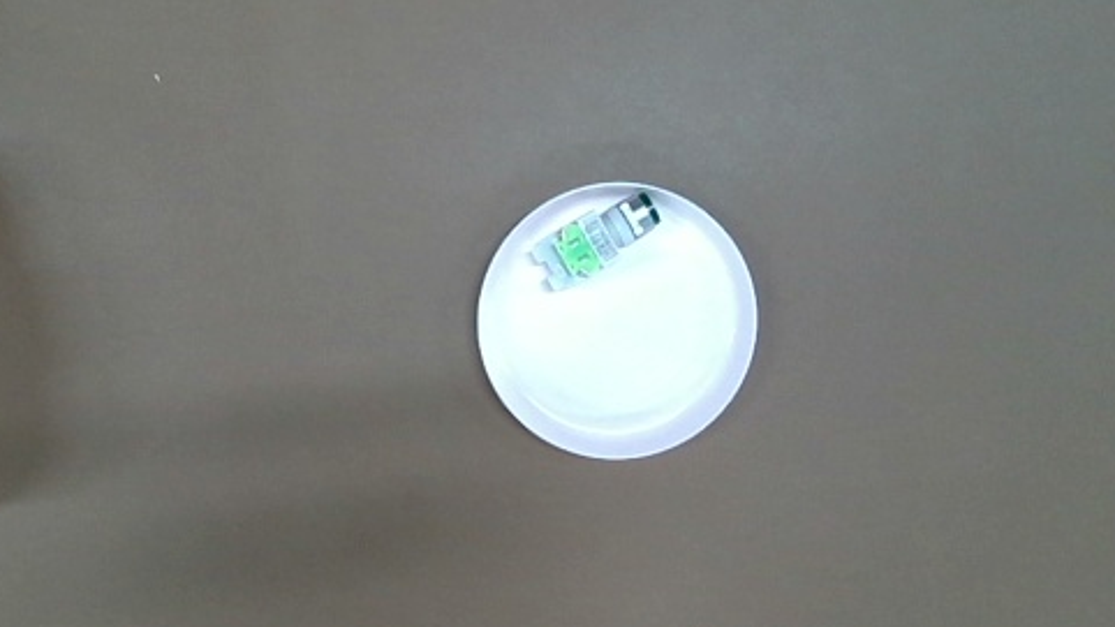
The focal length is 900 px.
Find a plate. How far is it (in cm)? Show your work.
Position in the image: (616, 364)
Edges: (477, 321), (755, 321)
Size in pixels = 755 - 477 = 278 px
Actual size ≈ 18.4 cm
Depth = focal length · actual size / size in pixels = 900 · 18.4 / 278 = 59.6 cm
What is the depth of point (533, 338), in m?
0.612
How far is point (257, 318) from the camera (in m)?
0.619
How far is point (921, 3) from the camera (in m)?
0.576
